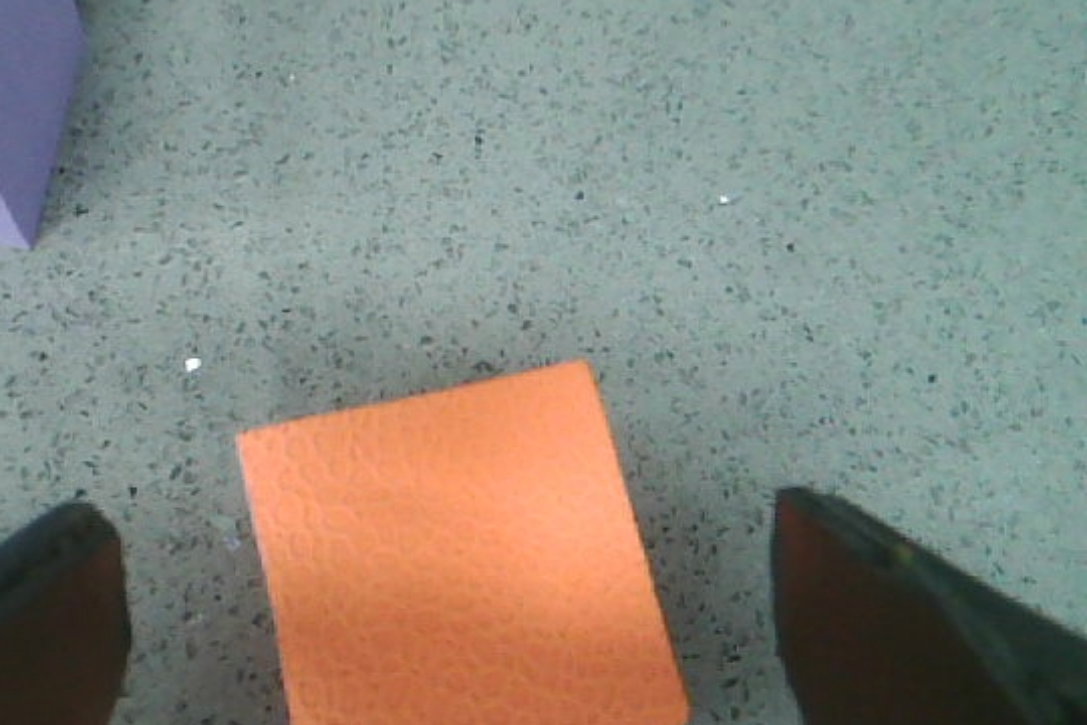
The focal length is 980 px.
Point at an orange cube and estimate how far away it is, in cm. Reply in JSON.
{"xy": [472, 629], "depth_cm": 14.7}
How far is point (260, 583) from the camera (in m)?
0.20
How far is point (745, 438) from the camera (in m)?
0.23
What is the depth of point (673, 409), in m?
0.23
